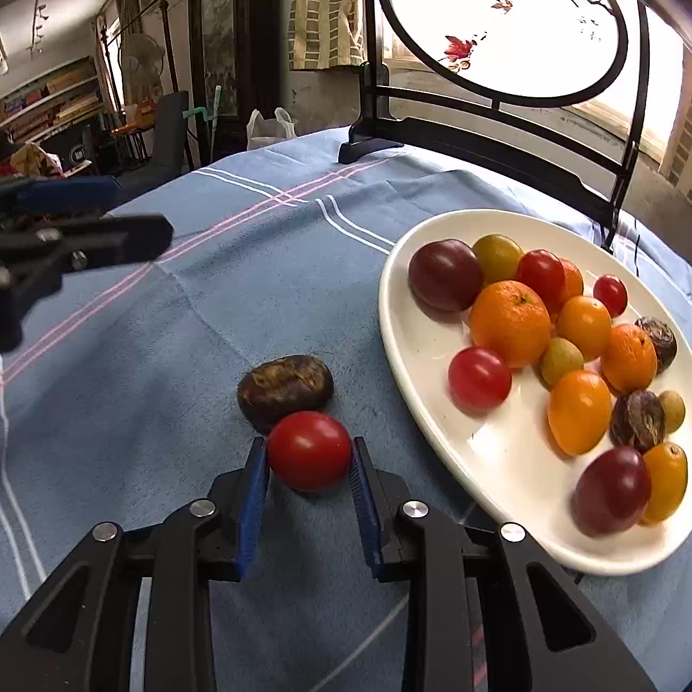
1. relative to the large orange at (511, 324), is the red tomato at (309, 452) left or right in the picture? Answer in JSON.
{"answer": "left"}
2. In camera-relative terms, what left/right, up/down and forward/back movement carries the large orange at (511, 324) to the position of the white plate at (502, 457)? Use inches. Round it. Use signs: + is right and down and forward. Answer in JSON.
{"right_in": 0, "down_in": 2, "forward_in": 0}
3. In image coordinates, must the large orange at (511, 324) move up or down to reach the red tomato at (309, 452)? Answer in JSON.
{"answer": "down"}
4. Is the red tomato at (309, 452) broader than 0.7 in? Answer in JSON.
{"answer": true}
